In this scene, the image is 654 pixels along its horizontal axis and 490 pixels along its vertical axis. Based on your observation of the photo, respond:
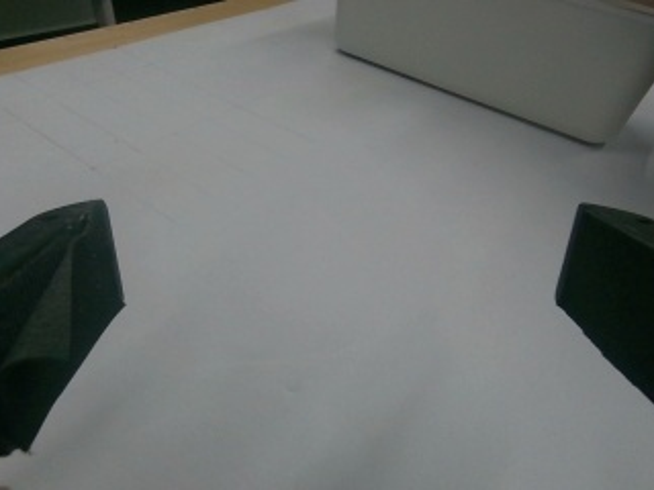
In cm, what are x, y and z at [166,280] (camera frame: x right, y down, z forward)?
(-8.8, 2.0, 24.0)

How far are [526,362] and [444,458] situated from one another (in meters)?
0.073

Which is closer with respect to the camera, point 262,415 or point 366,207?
point 262,415

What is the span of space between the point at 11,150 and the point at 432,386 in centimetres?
32.1

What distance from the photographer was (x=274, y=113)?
382mm

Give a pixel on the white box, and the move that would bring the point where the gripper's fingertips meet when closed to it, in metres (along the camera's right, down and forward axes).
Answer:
(520, 54), offset (0.169, -0.165, 0.287)

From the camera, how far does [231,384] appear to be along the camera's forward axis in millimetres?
204

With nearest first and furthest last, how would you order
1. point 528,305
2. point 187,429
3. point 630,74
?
point 187,429
point 528,305
point 630,74

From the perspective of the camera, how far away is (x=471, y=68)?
423 millimetres

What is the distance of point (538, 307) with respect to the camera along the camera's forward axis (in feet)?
0.845

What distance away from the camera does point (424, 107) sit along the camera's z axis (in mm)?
422

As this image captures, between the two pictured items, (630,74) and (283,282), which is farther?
(630,74)

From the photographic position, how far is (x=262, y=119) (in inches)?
14.66

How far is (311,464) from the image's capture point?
0.598 feet

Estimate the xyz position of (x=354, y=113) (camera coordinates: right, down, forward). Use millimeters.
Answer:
(24, -117, 396)

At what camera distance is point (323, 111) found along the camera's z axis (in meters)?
0.392

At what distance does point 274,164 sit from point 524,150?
220 mm

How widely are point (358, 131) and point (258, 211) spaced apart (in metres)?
0.133
